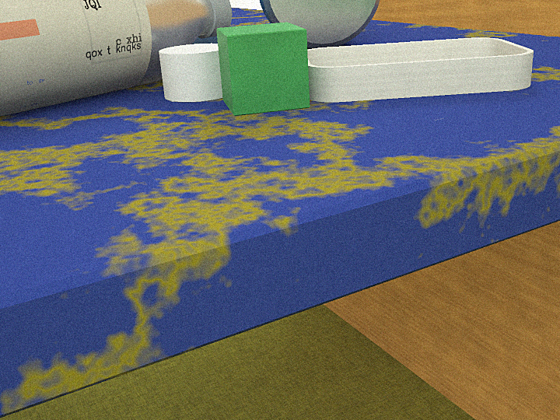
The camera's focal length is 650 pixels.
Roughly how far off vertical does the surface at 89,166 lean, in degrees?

Approximately 90°.

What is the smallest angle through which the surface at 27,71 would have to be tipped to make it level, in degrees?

Approximately 70°.

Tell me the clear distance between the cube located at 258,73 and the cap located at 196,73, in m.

Approximately 0.005 meters.

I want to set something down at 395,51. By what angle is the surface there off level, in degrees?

Approximately 90°.

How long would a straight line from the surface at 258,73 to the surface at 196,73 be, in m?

Approximately 0.045 meters.

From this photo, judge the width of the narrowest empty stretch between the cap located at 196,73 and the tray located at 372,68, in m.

Approximately 0.036 meters.

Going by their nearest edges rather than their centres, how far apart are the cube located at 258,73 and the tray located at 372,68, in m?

Approximately 0.004 meters.

